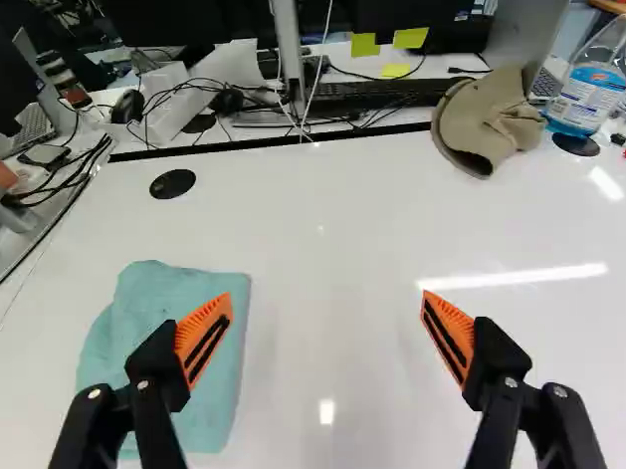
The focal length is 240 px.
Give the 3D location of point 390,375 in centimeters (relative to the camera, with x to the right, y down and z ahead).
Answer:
(8.4, 15.3, 24.7)

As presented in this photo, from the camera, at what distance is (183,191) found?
466 millimetres

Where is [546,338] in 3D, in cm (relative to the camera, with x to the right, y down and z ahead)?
(27.1, 12.0, 25.2)

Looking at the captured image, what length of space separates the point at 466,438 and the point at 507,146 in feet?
1.540

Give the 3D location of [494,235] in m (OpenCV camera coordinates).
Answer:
(0.275, 0.001, 0.346)

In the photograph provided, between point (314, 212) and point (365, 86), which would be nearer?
point (314, 212)

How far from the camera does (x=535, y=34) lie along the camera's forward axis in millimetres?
478

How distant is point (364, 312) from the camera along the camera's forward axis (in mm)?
293

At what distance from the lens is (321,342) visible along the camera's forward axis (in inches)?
10.84

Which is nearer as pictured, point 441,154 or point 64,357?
point 64,357

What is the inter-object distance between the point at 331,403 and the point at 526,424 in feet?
0.603

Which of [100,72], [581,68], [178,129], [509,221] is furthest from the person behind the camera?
[100,72]

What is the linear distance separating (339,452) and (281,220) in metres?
0.307

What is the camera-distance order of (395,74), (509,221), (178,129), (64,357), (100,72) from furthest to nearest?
(100,72)
(395,74)
(178,129)
(509,221)
(64,357)

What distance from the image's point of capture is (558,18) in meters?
0.411

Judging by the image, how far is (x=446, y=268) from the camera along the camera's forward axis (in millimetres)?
320

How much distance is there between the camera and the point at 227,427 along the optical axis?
227mm

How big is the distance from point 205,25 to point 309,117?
27.3cm

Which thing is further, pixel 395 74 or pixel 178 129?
pixel 395 74

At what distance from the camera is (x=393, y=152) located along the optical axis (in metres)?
0.489

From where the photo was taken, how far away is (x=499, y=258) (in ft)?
1.055

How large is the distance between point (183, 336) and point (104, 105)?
0.989 meters

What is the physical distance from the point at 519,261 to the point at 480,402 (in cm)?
30.0
